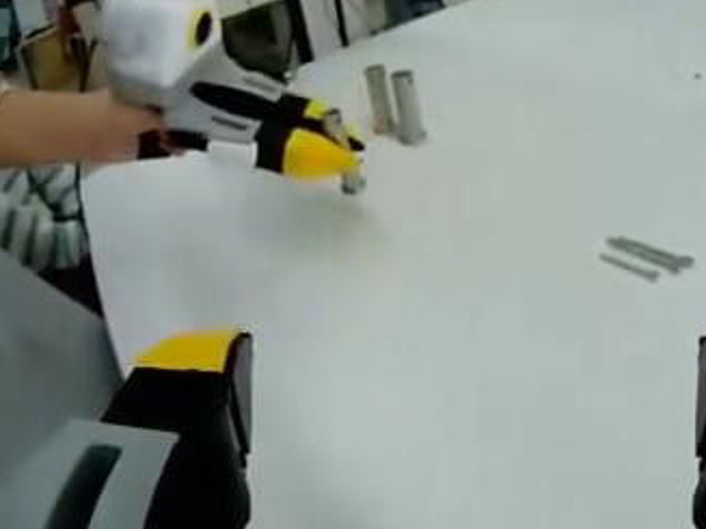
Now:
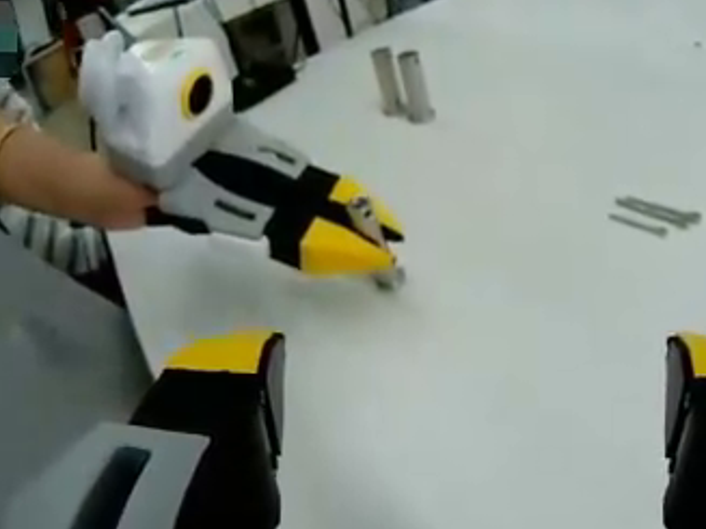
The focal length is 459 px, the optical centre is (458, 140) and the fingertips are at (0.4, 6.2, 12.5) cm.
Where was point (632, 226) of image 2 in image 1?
[623, 268]
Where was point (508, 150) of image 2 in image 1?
[499, 177]
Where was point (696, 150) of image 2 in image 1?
[691, 188]
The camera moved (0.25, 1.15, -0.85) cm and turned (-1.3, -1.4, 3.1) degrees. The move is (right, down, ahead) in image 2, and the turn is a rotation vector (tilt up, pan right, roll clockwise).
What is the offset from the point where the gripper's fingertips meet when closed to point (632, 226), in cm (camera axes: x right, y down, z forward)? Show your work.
Same point in image 1: (623, 268)
Lens distortion: too large to triangulate
Estimated depth ≈ 26.4 cm
Right of the camera ≈ 10.6 cm
Down from the camera ≈ 5.3 cm
From the fingertips = (right, down, depth) - fingertips = (10.6, 5.3, 26.4) - (0.4, 6.2, 12.5) = (10.2, -0.9, 13.9) cm
Between the fingers? no
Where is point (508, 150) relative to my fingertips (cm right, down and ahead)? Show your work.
Same point in image 1: (499, 177)
Lens distortion: too large to triangulate
Estimated depth ≈ 35.9 cm
Right of the camera = (x - centre x) × depth / focal length = (508 - 458) × 35.9 / 459 = 3.9 cm
Down from the camera = (y - centre y) × depth / focal length = (150 - 140) × 35.9 / 459 = 0.8 cm
From the fingertips = (right, down, depth) - fingertips = (3.9, 0.8, 35.9) - (0.4, 6.2, 12.5) = (3.5, -5.4, 23.4) cm
Between the fingers? no
